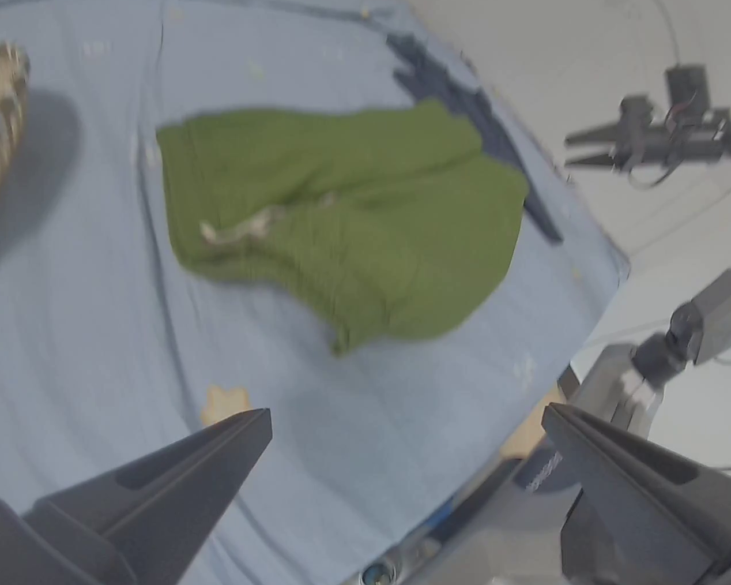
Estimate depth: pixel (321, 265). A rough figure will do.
8 in
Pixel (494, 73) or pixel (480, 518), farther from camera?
Pixel (494, 73)
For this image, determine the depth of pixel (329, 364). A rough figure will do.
9 in
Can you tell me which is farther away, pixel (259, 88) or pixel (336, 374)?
Pixel (259, 88)
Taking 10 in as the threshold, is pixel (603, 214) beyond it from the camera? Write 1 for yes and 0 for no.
1
